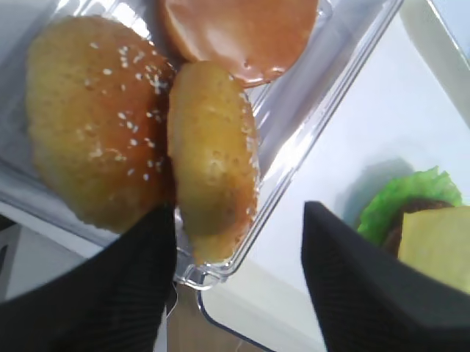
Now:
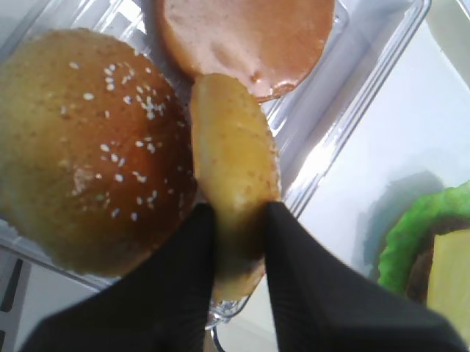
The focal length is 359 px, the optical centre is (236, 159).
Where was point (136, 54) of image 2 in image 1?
[142, 39]
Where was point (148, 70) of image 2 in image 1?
[154, 53]
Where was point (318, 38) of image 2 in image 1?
[303, 29]
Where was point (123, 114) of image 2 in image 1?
[135, 88]
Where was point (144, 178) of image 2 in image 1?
[153, 144]
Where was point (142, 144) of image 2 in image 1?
[151, 115]
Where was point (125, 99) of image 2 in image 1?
[137, 76]
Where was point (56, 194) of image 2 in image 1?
[82, 153]
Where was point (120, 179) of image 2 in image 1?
[134, 143]
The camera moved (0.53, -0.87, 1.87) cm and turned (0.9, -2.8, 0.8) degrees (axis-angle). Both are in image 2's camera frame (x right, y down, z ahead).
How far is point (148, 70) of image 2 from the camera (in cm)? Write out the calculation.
Same point in image 1: (154, 53)
Lens distortion: small
Without the rotation = (154, 53) rotated by (-0.9, 2.8, -0.8) degrees = (171, 61)
Disparity in x = 171 − 148 = 23 px
Pixels from centre = 171 − 236 = -65 px
Depth = (focal length × move right − pixels from centre × move ahead) ÷ disparity = (359 × 0.53 − (-65) × 1.87) ÷ 23 = (190.27 − (-121.55)) ÷ 23 = 311.82 ÷ 23 = 13.6 cm
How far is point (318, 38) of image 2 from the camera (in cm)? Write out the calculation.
Same point in image 1: (303, 29)
Lens distortion: small
Without the rotation = (303, 29) rotated by (-0.9, 2.8, -0.8) degrees = (319, 33)
Disparity in y = 33 − 38 = -5 px, too small to triangulate
Depth ≈ 19.5 cm
